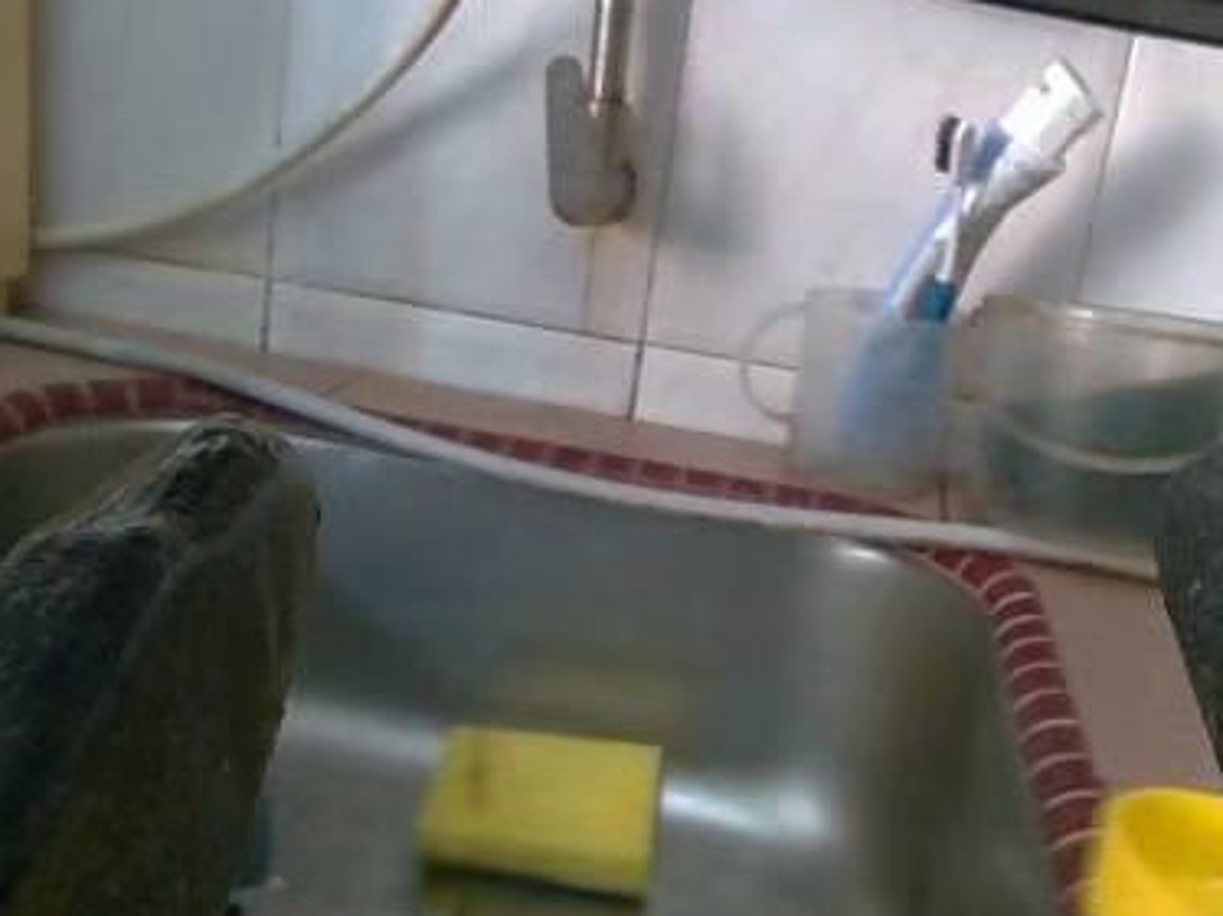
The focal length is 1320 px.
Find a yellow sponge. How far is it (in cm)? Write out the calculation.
Position in the image: (537, 806)
Endpoints: (433, 787), (655, 824)
Apparent size = sqrt((655 - 433)^2 + (824 - 787)^2) = 225 px
Physical size: about 9.2 cm
Distance = focal length * physical size / apparent size = 1320 * 9.2 / 225 = 54.0 cm
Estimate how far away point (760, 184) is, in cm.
59.5
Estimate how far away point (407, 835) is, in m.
0.538
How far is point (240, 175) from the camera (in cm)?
63.7
